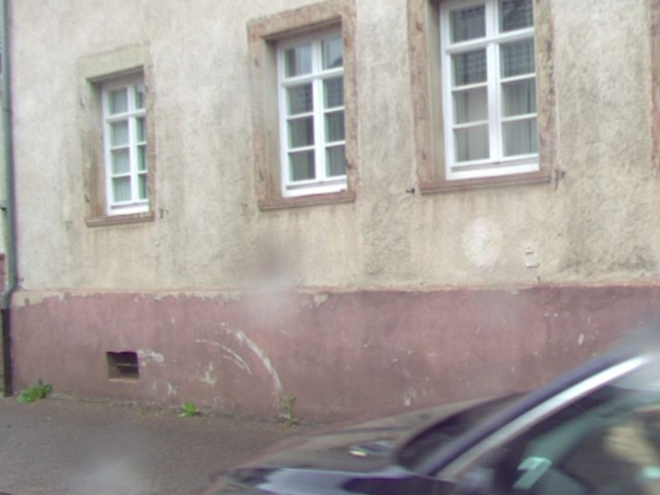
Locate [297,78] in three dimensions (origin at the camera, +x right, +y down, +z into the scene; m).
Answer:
(-0.27, -1.50, 8.82)

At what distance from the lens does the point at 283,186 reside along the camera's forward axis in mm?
8971

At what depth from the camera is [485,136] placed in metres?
7.91

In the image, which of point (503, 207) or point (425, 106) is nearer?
point (503, 207)

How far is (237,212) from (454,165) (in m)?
2.46

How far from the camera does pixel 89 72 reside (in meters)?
10.9

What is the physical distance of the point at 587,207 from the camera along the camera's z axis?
6.48 metres

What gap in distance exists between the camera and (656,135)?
6095 millimetres

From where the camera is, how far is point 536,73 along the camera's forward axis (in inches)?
276

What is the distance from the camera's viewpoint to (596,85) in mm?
6400

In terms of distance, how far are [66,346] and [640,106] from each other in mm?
7362

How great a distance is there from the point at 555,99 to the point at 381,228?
1928mm

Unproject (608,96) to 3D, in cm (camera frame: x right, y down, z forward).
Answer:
(195, -104, 635)

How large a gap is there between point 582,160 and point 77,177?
6.49m

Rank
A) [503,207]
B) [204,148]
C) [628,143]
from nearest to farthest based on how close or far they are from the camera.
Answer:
[628,143] < [503,207] < [204,148]

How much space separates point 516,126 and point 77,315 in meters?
5.72

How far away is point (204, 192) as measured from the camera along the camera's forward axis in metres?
9.52

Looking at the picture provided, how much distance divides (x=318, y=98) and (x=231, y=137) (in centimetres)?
102

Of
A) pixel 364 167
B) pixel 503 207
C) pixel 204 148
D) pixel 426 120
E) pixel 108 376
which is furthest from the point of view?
pixel 108 376

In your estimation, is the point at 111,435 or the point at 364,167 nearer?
the point at 364,167

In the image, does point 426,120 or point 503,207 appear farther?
point 426,120

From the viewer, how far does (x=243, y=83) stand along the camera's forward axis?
359 inches

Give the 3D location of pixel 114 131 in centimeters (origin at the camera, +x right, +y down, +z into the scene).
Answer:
(-235, -126, 1113)
